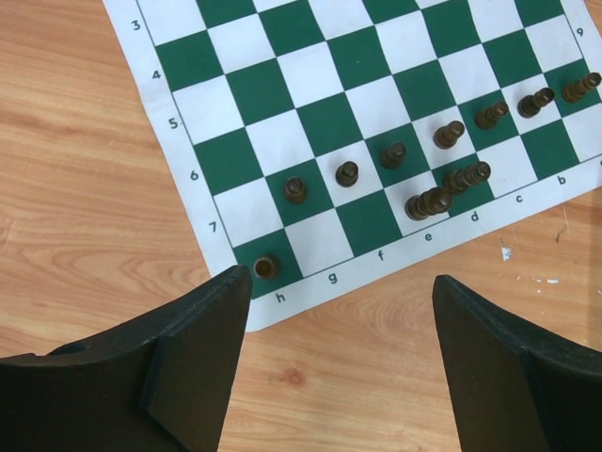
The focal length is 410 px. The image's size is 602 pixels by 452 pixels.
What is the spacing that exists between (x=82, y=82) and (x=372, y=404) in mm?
291

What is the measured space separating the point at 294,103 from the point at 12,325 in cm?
23.1

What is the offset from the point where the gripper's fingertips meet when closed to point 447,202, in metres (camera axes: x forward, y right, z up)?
(0.080, 0.070, 0.033)

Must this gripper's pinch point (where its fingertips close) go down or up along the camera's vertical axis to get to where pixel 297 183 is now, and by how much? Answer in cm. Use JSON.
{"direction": "up", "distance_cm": 4.7}

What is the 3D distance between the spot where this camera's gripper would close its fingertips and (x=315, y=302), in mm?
130

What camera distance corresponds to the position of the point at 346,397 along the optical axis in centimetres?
27.1

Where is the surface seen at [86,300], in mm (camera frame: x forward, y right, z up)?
(274, -137, -48)

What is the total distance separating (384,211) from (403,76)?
9.9cm

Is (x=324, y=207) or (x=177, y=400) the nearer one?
(x=177, y=400)

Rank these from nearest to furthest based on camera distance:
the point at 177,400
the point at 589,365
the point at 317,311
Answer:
the point at 589,365, the point at 177,400, the point at 317,311

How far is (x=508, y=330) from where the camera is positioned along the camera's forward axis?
3.38 inches

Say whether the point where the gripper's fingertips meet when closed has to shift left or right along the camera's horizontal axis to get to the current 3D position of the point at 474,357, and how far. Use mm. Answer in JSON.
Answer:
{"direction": "right", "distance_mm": 29}

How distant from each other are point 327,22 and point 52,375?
0.29 metres

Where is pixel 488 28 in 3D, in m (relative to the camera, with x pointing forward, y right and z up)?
(0.289, 0.140, 0.147)

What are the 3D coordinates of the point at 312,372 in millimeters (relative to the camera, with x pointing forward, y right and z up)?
(272, 9, -98)

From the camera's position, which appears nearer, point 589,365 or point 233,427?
point 589,365

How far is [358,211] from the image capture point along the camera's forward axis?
279 millimetres

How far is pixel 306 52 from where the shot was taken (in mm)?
286

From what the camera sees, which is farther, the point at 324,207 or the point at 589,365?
the point at 324,207

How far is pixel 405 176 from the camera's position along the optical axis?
0.28 meters

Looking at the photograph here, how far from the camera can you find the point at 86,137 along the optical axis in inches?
11.11

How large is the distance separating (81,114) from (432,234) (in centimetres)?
25.0

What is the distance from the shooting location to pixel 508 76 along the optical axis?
28.7cm

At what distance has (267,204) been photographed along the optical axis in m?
0.28

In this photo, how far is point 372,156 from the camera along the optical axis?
0.924 feet

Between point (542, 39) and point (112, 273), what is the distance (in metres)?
0.35

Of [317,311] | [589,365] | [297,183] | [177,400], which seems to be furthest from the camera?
[317,311]
